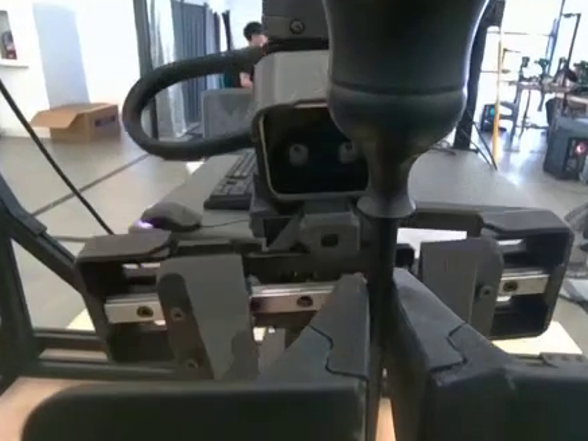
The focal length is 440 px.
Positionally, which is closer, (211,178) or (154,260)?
(154,260)

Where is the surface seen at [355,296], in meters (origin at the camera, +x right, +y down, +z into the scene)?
(0.013, 0.015, 0.087)

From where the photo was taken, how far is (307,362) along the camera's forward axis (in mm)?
62

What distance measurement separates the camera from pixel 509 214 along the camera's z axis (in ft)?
0.54

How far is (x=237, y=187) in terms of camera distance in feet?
3.22

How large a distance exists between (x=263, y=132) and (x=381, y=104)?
0.09m

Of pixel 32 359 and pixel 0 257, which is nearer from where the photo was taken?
pixel 0 257

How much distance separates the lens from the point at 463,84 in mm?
80

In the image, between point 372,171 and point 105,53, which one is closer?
point 372,171

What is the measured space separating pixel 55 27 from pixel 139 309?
578.2 centimetres

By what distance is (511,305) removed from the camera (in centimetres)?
18.1

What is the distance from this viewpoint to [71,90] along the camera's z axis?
17.169ft

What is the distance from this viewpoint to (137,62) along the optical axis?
5.33 meters

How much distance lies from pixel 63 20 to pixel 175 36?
1175 mm

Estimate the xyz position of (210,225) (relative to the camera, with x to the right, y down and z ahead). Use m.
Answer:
(-0.158, 0.009, 0.857)

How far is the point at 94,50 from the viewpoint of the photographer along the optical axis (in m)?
5.26

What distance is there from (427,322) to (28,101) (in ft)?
19.19

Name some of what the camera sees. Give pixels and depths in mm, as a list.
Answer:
- matte black candlestick holder (389, 51): 73 mm
